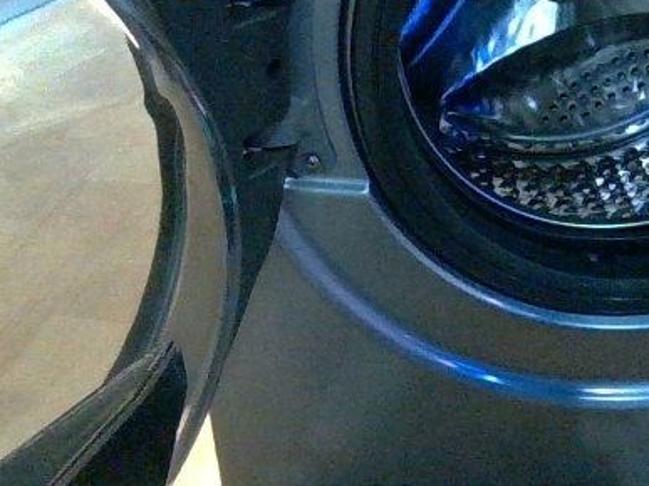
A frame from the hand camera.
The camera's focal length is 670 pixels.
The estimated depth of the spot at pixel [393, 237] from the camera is 45 cm.
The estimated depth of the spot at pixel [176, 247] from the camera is 31 cm.
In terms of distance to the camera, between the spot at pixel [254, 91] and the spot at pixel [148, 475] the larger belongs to the spot at pixel [254, 91].
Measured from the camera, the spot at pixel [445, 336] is 49 cm away.
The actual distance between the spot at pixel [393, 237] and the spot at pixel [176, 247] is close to 18 cm.
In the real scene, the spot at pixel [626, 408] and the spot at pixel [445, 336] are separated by 15 cm, point to point.
